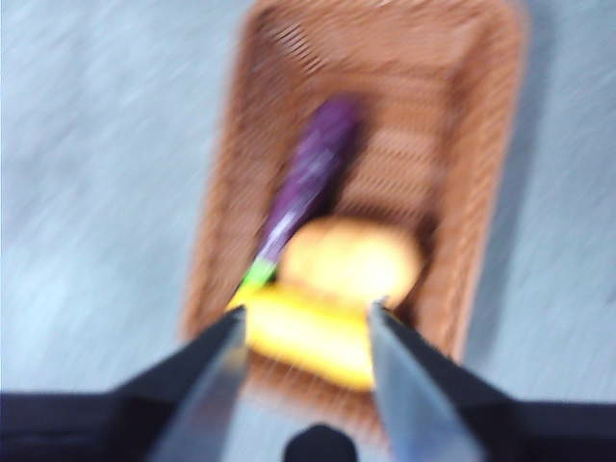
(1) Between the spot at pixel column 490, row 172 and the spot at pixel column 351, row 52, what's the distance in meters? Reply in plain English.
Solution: The distance is about 0.146m.
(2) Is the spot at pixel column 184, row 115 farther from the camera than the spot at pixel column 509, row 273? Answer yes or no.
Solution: Yes.
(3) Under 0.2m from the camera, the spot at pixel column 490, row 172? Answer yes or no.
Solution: No.
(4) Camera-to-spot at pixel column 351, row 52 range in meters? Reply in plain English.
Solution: 0.330m.
